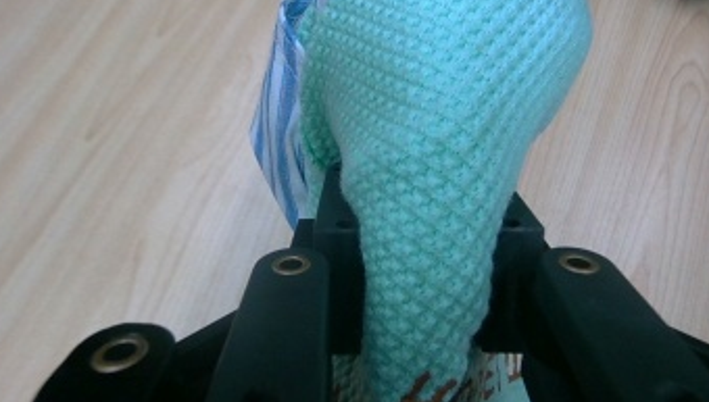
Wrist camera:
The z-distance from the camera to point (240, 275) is 0.22m.
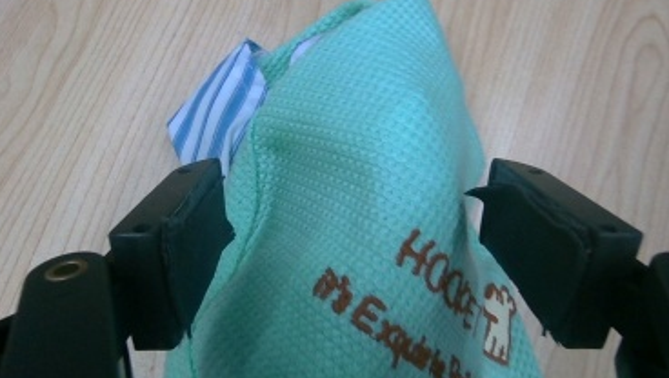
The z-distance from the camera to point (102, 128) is 0.15m.
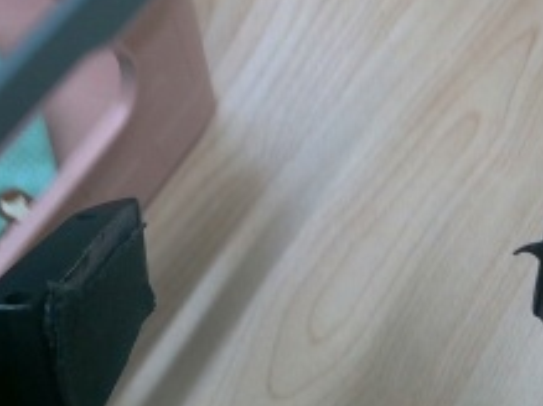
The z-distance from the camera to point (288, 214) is 0.19m.
